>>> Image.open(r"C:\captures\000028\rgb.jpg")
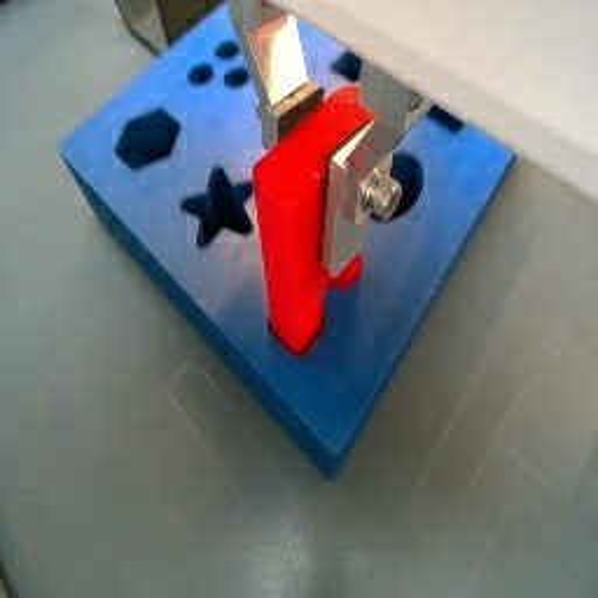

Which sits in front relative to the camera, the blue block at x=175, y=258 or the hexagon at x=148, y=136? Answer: Looking at the blue block at x=175, y=258 and the hexagon at x=148, y=136, the camera sits closer to the blue block.
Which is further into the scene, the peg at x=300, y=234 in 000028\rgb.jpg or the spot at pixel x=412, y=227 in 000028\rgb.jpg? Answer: Between the spot at pixel x=412, y=227 in 000028\rgb.jpg and the peg at x=300, y=234 in 000028\rgb.jpg, the one that lies farther from the camera is the spot at pixel x=412, y=227 in 000028\rgb.jpg.
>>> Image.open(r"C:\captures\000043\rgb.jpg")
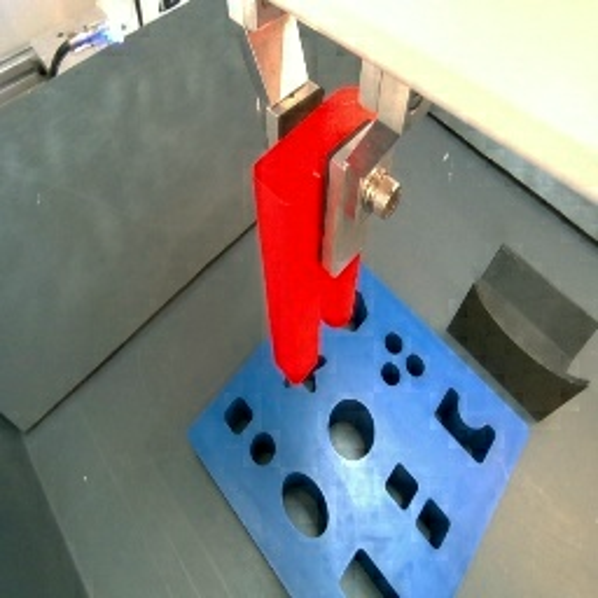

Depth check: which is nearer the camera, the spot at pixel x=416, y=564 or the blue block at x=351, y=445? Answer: Checking the spot at pixel x=416, y=564 against the blue block at x=351, y=445, the one with less depth is the spot at pixel x=416, y=564.
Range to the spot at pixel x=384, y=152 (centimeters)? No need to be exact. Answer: The z-distance from the camera to the spot at pixel x=384, y=152 is 11 cm.
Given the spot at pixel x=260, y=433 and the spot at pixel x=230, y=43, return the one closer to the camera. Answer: Looking at the spot at pixel x=260, y=433 and the spot at pixel x=230, y=43, the camera sits closer to the spot at pixel x=260, y=433.
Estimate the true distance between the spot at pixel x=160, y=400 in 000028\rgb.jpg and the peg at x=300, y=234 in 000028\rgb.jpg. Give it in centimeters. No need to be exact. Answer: The spot at pixel x=160, y=400 in 000028\rgb.jpg and the peg at x=300, y=234 in 000028\rgb.jpg are 14 cm apart.
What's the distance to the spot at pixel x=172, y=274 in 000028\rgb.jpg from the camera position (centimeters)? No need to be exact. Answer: The estimated depth of the spot at pixel x=172, y=274 in 000028\rgb.jpg from the camera is 19 cm.
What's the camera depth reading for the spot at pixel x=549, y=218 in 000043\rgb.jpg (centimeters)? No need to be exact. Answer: The camera sees the spot at pixel x=549, y=218 in 000043\rgb.jpg at a depth of 51 cm.
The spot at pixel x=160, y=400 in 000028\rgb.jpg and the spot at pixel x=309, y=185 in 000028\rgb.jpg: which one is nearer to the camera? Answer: Of the spot at pixel x=160, y=400 in 000028\rgb.jpg and the spot at pixel x=309, y=185 in 000028\rgb.jpg, the shallower in depth is the spot at pixel x=309, y=185 in 000028\rgb.jpg.
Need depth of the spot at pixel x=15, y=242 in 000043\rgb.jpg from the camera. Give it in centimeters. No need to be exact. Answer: The z-distance from the camera to the spot at pixel x=15, y=242 in 000043\rgb.jpg is 34 cm.
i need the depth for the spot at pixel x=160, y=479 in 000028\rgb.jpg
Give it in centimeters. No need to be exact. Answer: The spot at pixel x=160, y=479 in 000028\rgb.jpg has a depth from the camera of 20 cm.
